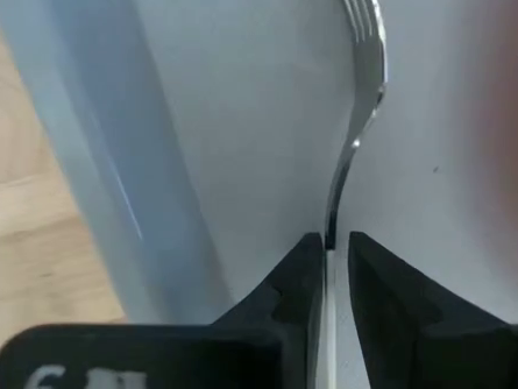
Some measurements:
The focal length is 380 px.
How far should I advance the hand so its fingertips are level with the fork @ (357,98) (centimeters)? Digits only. 0.8
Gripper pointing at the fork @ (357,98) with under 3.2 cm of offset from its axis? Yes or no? No.
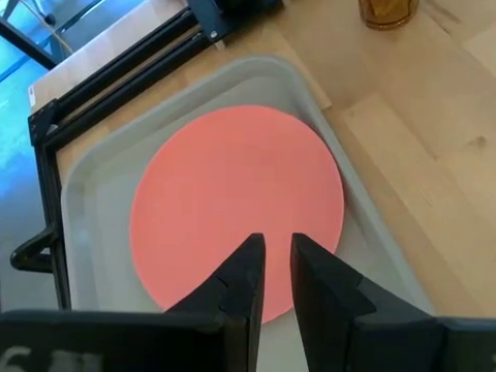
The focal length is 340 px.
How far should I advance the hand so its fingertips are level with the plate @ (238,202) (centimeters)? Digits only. 25.2
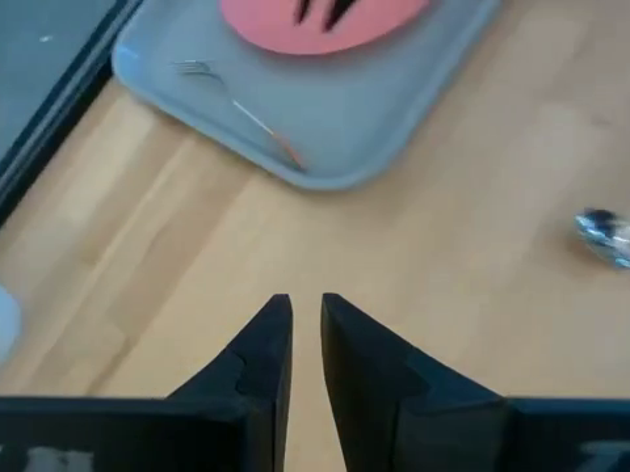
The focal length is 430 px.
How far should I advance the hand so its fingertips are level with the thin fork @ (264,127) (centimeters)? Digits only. 34.1
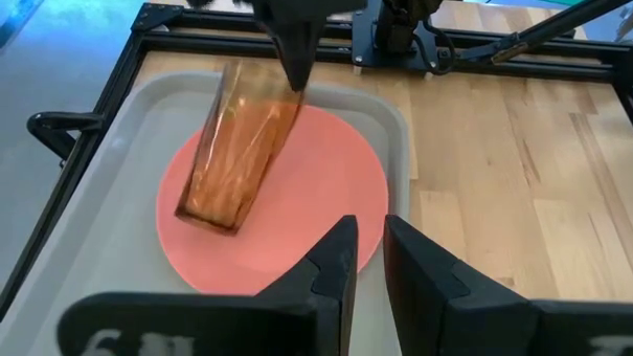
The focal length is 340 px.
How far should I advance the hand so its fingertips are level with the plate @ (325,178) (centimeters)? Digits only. 27.6
